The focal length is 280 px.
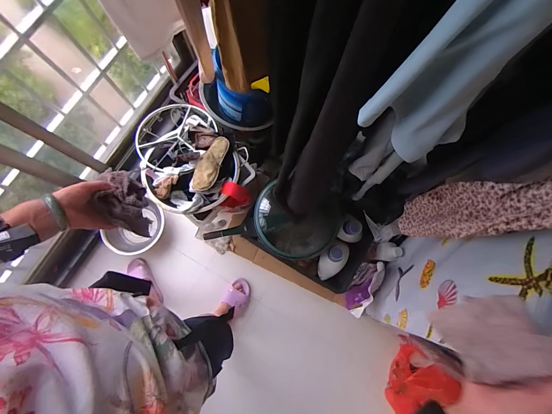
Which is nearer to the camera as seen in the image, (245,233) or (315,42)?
(315,42)

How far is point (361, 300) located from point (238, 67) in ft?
3.02

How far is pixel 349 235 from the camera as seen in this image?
1.12m

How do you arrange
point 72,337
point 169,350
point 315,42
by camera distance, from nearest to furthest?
1. point 72,337
2. point 315,42
3. point 169,350

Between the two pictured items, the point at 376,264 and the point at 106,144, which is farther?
the point at 106,144

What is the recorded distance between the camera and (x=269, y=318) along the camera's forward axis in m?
1.32

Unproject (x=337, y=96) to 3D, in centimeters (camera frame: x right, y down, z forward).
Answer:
(7.3, -13.1, 33.7)

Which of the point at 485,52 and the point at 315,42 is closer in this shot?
the point at 485,52

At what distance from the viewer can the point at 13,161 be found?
0.90 meters

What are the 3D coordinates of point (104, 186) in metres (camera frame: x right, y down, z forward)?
(-0.323, -0.038, 0.532)

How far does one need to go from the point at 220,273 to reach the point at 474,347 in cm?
108.5

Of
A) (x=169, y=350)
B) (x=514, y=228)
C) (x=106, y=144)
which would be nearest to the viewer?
(x=169, y=350)

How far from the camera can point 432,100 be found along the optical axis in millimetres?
265

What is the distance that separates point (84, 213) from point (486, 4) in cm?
59.2

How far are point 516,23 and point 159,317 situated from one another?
53.1cm

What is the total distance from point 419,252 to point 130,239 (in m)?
1.25

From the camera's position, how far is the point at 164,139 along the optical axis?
105.1 centimetres

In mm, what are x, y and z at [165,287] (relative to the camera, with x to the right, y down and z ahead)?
(-502, 366, 1281)

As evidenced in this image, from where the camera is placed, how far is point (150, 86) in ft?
4.91

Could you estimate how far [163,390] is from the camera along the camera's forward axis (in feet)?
0.90

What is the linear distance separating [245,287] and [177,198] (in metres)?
0.53

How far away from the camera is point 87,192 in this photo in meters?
0.50

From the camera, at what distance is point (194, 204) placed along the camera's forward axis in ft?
3.19
